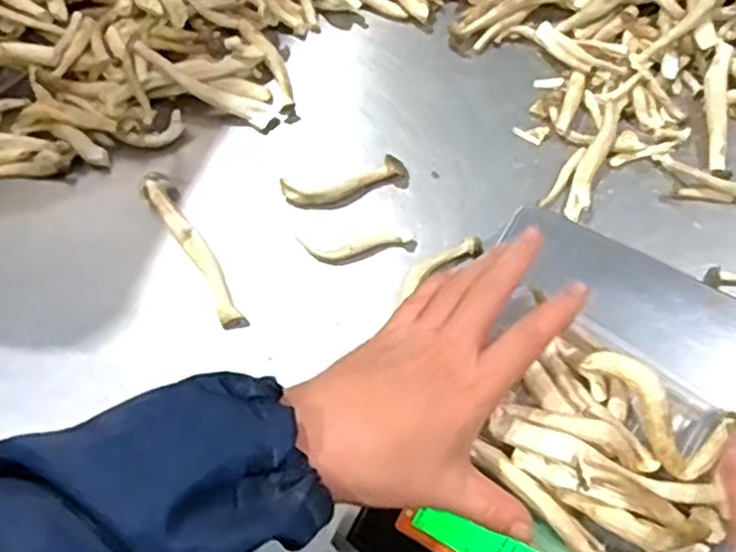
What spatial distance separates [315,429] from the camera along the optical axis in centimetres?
31.9

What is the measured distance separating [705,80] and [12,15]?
51.9 centimetres

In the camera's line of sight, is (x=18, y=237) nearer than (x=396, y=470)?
No

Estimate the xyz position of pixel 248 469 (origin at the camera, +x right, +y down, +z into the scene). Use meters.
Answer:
(-0.046, 0.075, 0.295)

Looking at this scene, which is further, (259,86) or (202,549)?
(259,86)

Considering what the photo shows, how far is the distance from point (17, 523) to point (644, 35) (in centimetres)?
52.3

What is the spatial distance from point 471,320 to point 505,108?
268 mm

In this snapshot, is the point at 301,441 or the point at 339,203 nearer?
the point at 301,441

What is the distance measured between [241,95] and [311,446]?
1.161 feet

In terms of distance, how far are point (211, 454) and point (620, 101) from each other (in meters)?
0.42

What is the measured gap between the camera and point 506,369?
0.35 m

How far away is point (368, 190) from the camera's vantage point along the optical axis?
1.819 ft

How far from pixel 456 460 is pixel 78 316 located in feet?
1.07

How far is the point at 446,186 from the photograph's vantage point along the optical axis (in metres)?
0.55

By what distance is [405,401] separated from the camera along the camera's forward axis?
33.1 centimetres

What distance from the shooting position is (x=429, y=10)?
601 mm

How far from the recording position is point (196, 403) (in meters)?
0.30

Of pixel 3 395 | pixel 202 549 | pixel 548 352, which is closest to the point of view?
pixel 202 549

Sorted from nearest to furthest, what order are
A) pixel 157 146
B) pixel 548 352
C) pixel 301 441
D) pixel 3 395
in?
pixel 301 441, pixel 548 352, pixel 3 395, pixel 157 146

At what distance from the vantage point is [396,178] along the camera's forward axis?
1.819ft

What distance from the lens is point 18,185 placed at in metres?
0.59

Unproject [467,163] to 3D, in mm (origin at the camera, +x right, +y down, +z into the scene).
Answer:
(75, -84, 559)

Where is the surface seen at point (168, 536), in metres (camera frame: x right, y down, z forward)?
(-0.072, 0.094, 0.276)
